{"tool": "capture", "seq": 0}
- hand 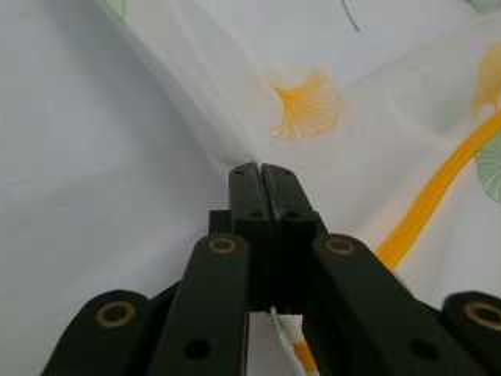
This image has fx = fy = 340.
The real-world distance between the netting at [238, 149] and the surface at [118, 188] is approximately 4.9 cm.
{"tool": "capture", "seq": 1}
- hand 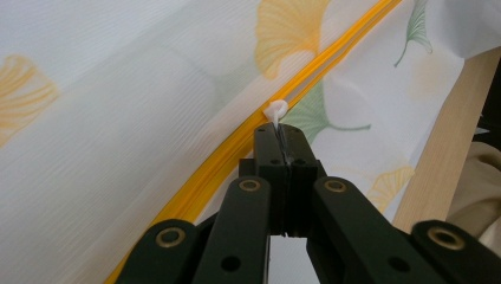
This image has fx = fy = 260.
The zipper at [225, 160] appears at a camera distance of 10.7 cm.
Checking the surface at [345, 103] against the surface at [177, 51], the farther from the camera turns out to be the surface at [345, 103].
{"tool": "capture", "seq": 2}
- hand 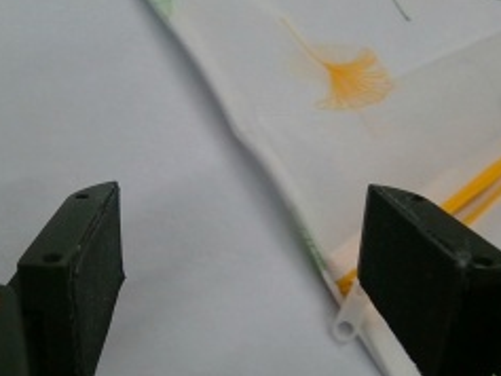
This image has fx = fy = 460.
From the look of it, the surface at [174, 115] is 18.0 cm from the camera.
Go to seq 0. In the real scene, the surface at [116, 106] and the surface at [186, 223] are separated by 5.6 cm, point to point.
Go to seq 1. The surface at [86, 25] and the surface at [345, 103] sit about 14.0 cm from each other.
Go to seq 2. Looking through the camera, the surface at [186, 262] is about 15.6 cm away.
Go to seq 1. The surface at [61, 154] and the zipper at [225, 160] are 6.3 cm apart.
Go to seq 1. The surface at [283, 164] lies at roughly 8.2 cm from the camera.
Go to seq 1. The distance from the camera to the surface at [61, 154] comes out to 9.8 cm.
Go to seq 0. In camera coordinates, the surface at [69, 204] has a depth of 11.9 cm.
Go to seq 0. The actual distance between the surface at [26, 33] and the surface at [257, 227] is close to 12.2 cm.
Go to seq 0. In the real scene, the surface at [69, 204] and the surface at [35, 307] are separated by 3.6 cm, point to point.
